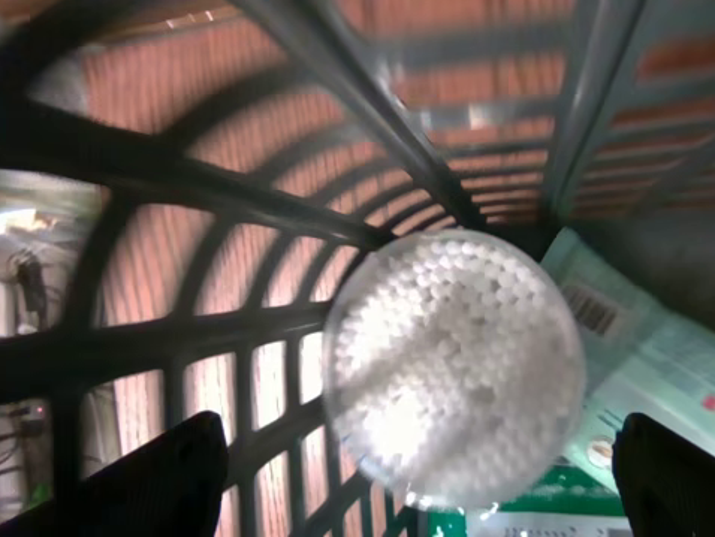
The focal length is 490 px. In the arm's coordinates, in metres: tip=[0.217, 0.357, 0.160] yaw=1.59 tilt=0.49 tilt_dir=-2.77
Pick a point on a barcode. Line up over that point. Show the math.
Barcode: at (594, 311)
Where the gripper would land: (444, 382)
Offset right in the picture: about 0.054 m
Offset up in the picture: about 0.016 m
Picture right, in the arm's axes = (cos(yaw), sin(yaw)) = (cos(1.59), sin(1.59)) = (-0.019, 1.000)
Picture up, in the arm's axes = (-sin(yaw), cos(yaw)) = (-1.000, -0.019)
Move = offset right * picture right + offset up * picture up = 0.054 * (-0.019, 1.000) + 0.016 * (-1.000, -0.019) = (-0.017, 0.054) m
New position = tip + move = (0.217, 0.357) + (-0.017, 0.054) = (0.200, 0.411) m
Distance to move = sqrt((-0.017)^2 + 0.054^2) = 0.057 m
Lined up to begin with (within 0.02 m)? 0.057 >= 0.02, so no
